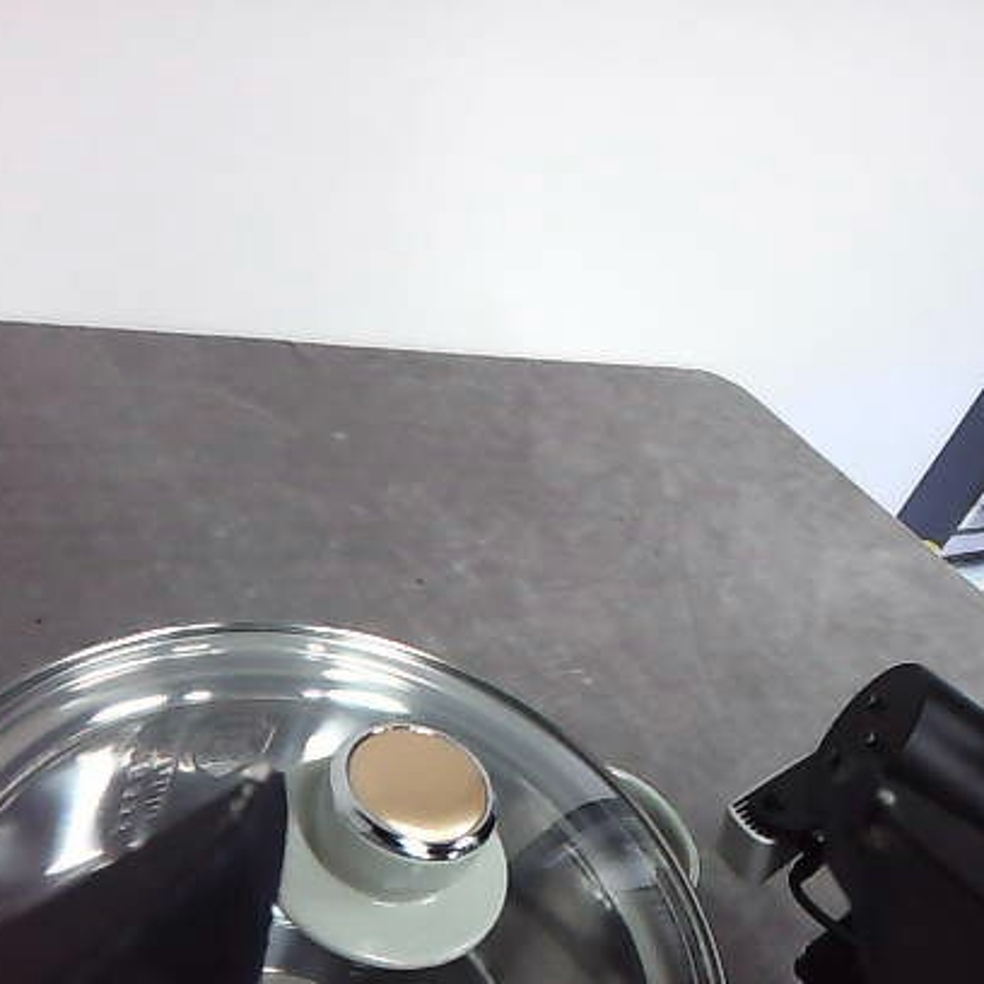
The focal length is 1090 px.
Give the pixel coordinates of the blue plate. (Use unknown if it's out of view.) unknown
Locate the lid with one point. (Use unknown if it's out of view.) (59, 794)
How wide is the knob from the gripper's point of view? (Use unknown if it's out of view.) 1.6 inches.
